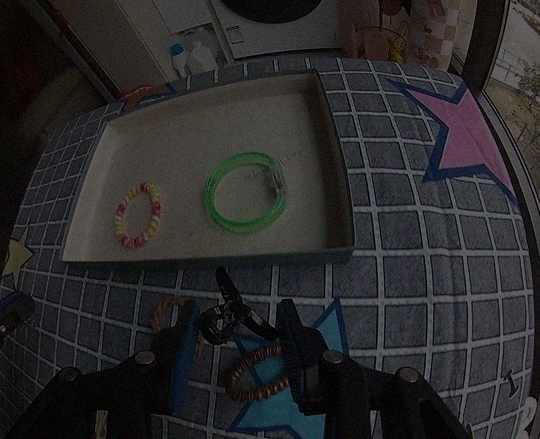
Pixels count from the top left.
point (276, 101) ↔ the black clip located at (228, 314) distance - 256 mm
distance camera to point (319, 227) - 219 mm
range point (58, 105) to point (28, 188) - 803 mm
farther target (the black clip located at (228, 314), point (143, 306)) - point (143, 306)
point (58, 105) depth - 815 mm
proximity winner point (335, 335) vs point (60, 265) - point (335, 335)
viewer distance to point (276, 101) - 292 mm
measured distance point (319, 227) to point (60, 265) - 317 mm
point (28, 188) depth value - 349 mm
